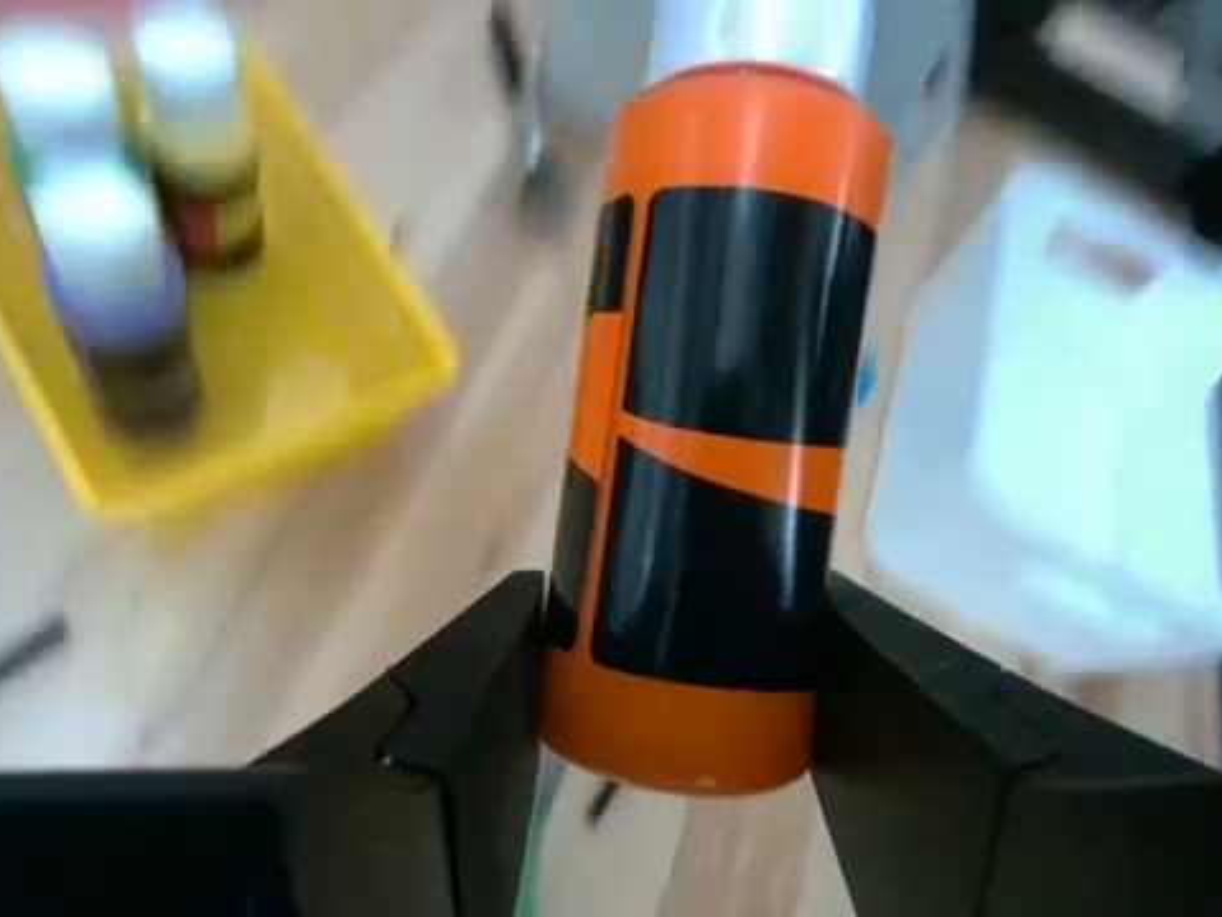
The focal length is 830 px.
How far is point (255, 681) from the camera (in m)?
0.256
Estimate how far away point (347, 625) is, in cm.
27.2
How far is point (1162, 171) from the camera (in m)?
0.545
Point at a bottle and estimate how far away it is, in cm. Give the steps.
Pixel: (199, 149)
Endpoints: (145, 147), (250, 127)
Size in pixels = sqrt((250 - 145)^2 + (147 - 127)^2) = 107 px
Actual size ≈ 3.0 cm
Depth = focal length * actual size / size in pixels = 830 * 3.0 / 107 = 23.3 cm
